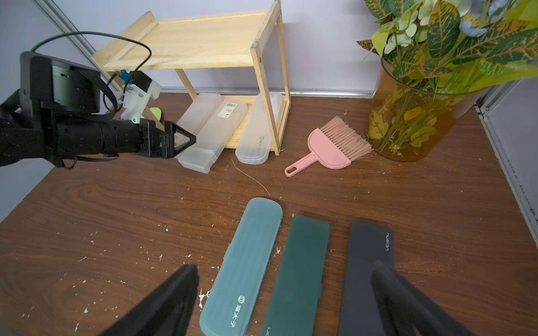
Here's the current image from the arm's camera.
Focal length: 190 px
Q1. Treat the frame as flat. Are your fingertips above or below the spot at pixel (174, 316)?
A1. Above

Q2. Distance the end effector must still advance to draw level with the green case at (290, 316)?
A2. Approximately 3.7 in

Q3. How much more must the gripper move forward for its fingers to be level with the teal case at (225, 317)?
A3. Approximately 4.0 in

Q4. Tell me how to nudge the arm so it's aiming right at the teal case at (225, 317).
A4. Left: 3.2 in and down: 9.2 in

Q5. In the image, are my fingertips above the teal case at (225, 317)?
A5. Yes

